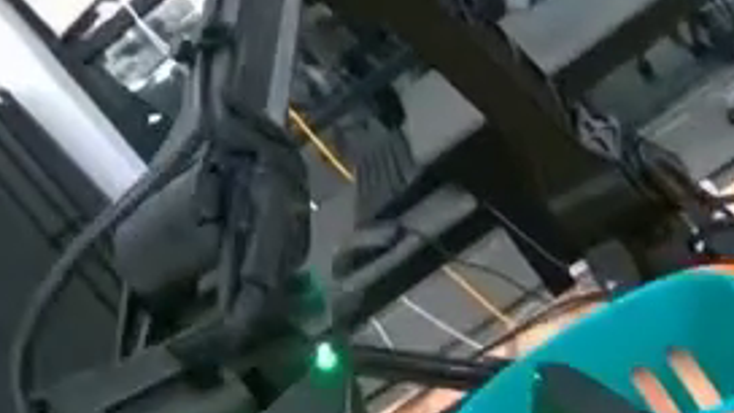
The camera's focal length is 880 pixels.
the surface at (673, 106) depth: 342.5 centimeters
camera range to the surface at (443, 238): 111.6 centimeters
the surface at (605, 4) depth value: 118.1 centimeters
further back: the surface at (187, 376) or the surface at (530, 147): The surface at (530, 147)
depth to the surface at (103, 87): 372.9 centimeters
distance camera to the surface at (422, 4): 53.0 centimeters
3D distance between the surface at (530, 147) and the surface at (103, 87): 338.5 centimeters
